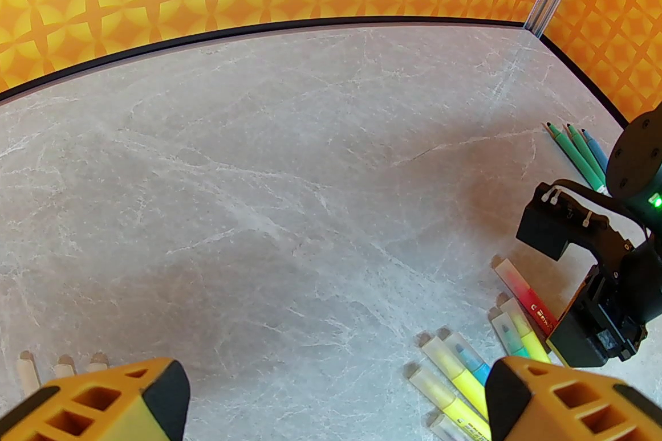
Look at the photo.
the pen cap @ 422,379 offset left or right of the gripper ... right: 8 cm
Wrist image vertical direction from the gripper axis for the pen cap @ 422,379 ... down
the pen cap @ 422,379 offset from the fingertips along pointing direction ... 9 cm
